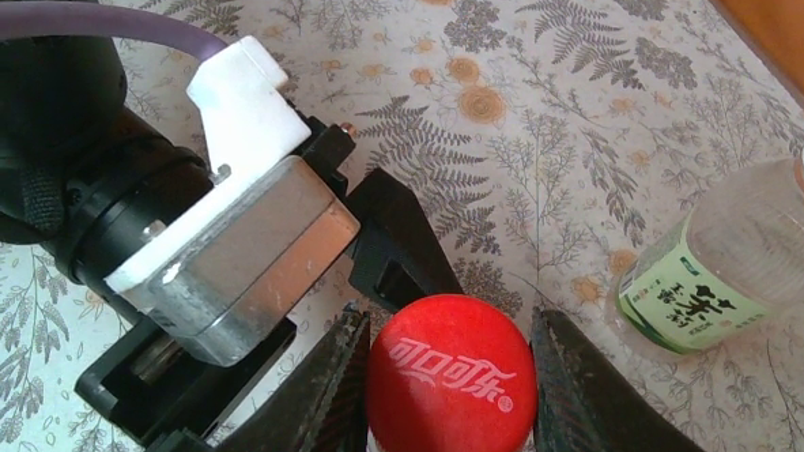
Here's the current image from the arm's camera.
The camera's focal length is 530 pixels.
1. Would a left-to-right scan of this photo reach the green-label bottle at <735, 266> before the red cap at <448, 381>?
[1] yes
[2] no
2
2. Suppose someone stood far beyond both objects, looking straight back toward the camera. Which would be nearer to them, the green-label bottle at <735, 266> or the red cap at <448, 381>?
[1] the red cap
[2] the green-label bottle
2
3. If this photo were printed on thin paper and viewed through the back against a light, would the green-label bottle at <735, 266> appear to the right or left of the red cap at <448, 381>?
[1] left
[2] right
1
